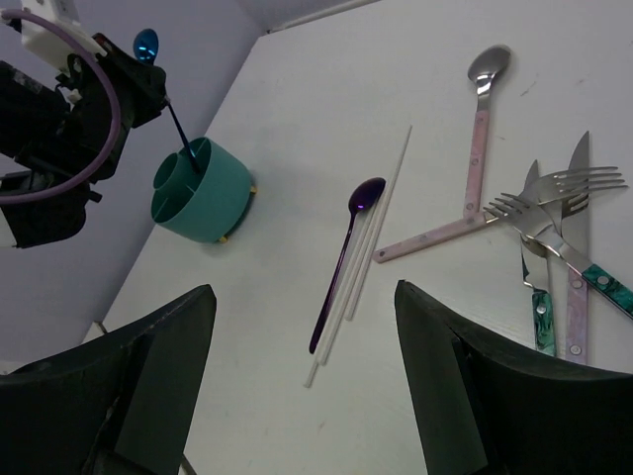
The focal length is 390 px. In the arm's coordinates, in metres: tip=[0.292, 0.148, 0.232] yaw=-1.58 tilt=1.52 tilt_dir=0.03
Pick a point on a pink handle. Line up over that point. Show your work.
Pink handle: at (445, 233)
Where the gripper would land: (489, 399)
Gap right in the picture ≈ 0.002 m
Gap up in the picture ≈ 0.142 m
Picture right, in the arm's axes = (cos(yaw), sin(yaw)) = (cos(-1.58), sin(-1.58)) = (-0.009, -1.000)
Picture up, in the arm's axes = (-sin(yaw), cos(yaw)) = (1.000, -0.009)
Move = gap right * picture right + gap up * picture up = 0.002 * (-0.009, -1.000) + 0.142 * (1.000, -0.009) = (0.142, -0.003) m
New position = tip + move = (0.292, 0.148) + (0.142, -0.003) = (0.434, 0.145) m
Length of the move = sqrt(0.142^2 + (-0.003)^2) = 0.142 m
Lined up already (within 0.02 m)? 0.142 >= 0.02, so no
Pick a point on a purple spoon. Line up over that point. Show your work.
Purple spoon: at (366, 195)
Where the gripper would land: (489, 399)
Gap right in the picture ≈ -0.069 m
Gap up in the picture ≈ 0.222 m
Picture right, in the arm's axes = (cos(yaw), sin(yaw)) = (cos(-1.58), sin(-1.58)) = (-0.009, -1.000)
Picture up, in the arm's axes = (-sin(yaw), cos(yaw)) = (1.000, -0.009)
Move = gap right * picture right + gap up * picture up = -0.069 * (-0.009, -1.000) + 0.222 * (1.000, -0.009) = (0.223, 0.067) m
New position = tip + move = (0.292, 0.148) + (0.223, 0.067) = (0.515, 0.215) m
Length of the move = sqrt(0.223^2 + 0.067^2) = 0.233 m
Lined up already (within 0.02 m)? 0.233 >= 0.02, so no
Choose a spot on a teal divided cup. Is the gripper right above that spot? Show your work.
Teal divided cup: at (201, 205)
Where the gripper would land: (489, 399)
Gap right in the picture ≈ -0.285 m
Gap up in the picture ≈ 0.280 m
Picture right, in the arm's axes = (cos(yaw), sin(yaw)) = (cos(-1.58), sin(-1.58)) = (-0.009, -1.000)
Picture up, in the arm's axes = (-sin(yaw), cos(yaw)) = (1.000, -0.009)
Move = gap right * picture right + gap up * picture up = -0.285 * (-0.009, -1.000) + 0.280 * (1.000, -0.009) = (0.283, 0.282) m
New position = tip + move = (0.292, 0.148) + (0.283, 0.282) = (0.575, 0.430) m
Length of the move = sqrt(0.283^2 + 0.282^2) = 0.400 m
Lined up (within 0.02 m)? 0.400 >= 0.02, so no
